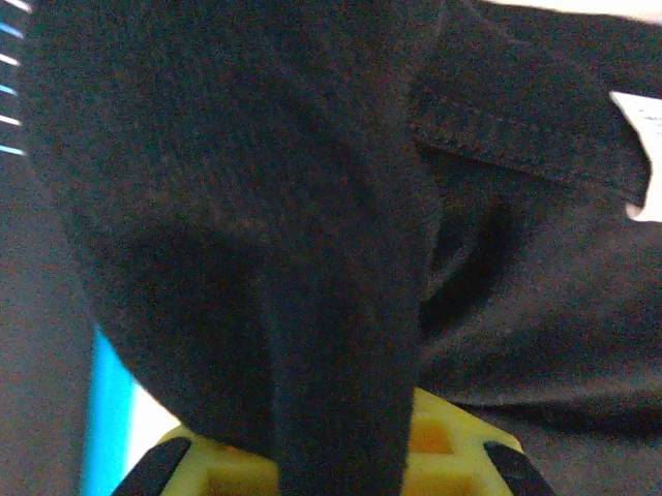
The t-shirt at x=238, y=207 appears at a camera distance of 55 millimetres.
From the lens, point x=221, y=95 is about 56 millimetres away.
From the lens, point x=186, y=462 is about 58 millimetres away.
